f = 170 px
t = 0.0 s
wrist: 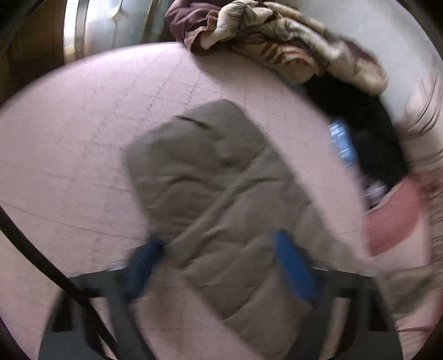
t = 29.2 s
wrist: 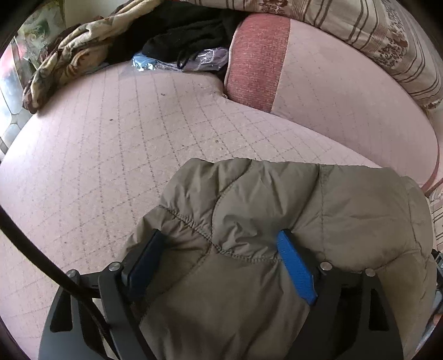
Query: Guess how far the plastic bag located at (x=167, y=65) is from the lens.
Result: 0.289 meters
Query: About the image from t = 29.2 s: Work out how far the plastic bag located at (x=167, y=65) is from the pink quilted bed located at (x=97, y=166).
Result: 0.267 meters
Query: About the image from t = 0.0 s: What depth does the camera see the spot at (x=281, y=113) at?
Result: 0.197 meters
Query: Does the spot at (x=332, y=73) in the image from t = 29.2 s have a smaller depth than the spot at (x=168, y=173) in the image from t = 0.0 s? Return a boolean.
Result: False
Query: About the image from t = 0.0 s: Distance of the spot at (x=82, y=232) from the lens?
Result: 0.079 meters
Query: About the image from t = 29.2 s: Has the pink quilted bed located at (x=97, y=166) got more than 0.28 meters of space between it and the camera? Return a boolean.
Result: False
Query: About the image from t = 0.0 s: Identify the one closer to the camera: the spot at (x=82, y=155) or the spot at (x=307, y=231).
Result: The spot at (x=82, y=155)
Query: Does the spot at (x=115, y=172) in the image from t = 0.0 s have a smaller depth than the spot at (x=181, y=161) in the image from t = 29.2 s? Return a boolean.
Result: True
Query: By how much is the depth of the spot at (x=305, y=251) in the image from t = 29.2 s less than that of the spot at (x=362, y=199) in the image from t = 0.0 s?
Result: 0.140 meters
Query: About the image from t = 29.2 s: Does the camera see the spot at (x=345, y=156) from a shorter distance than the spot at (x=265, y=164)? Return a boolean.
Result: False
